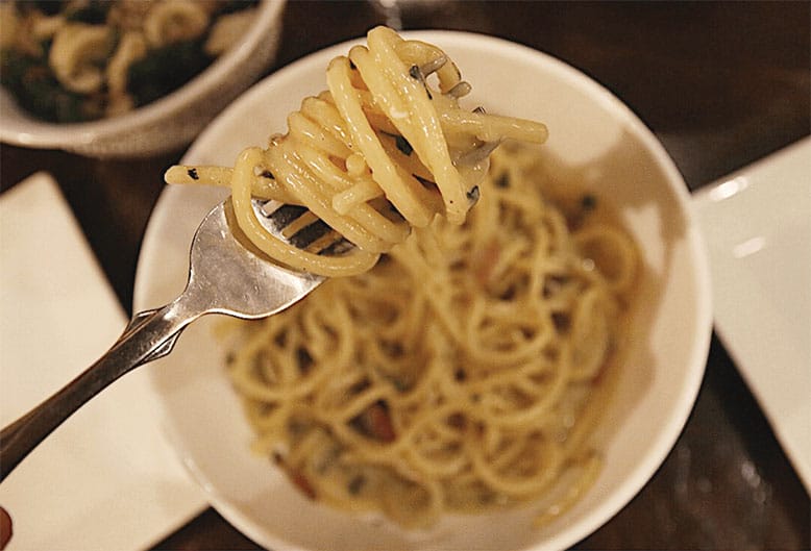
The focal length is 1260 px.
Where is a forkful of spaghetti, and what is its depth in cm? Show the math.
Location: (368, 158)
Endpoints: (237, 224), (531, 121)
Size in pixels = sqrt((531 - 237)**2 + (224 - 121)**2) = 312 px
Actual size ~ 5.8 cm
Depth = focal length * actual size / size in pixels = 1260 * 5.8 / 312 = 23.4 cm
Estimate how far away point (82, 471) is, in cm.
29.9
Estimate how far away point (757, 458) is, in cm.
30.7
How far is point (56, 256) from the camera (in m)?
0.326
